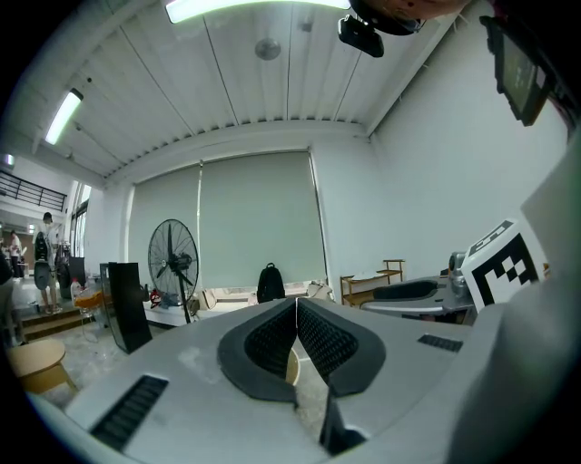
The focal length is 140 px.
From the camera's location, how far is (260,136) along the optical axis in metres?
1.627

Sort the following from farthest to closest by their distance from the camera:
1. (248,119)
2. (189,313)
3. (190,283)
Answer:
(248,119), (189,313), (190,283)

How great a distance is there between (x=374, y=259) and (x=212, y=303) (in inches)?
83.05

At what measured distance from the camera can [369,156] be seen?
175.0 centimetres

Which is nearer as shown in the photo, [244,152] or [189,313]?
[189,313]

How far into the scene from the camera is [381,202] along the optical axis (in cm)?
165.4

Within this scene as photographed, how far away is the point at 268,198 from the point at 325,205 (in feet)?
2.424

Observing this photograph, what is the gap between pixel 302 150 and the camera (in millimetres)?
1879

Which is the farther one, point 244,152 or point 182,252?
point 244,152

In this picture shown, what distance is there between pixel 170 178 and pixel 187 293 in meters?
1.895

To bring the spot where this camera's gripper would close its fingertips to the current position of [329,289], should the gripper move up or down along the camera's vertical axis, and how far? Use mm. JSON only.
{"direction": "down", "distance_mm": 598}

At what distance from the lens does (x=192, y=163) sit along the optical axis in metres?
1.720

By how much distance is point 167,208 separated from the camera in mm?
1655

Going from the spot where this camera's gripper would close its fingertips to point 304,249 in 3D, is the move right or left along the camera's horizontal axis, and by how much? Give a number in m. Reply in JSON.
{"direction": "right", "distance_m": 0.146}

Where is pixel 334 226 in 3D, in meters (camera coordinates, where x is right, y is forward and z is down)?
(0.496, 1.567, -0.049)

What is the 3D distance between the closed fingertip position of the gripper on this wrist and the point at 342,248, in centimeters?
154.7

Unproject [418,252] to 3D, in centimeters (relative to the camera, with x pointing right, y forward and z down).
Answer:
(146.6, 125.6, 25.9)

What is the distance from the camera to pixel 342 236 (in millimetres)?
1555

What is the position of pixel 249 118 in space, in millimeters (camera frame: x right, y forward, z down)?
(-581, 1497, -1518)

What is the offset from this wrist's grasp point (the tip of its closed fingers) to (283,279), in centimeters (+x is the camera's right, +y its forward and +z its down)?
(-11.4, 152.8, 56.0)

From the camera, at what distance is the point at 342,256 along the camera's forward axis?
1.524 meters

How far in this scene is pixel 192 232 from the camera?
5.381 feet

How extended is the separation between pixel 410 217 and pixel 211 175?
2708 mm

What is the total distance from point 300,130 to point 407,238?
6.529ft

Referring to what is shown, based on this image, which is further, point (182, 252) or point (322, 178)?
point (322, 178)

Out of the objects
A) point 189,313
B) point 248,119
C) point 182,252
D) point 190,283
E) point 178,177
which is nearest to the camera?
point 190,283

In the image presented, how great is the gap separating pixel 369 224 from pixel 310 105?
67.44 inches
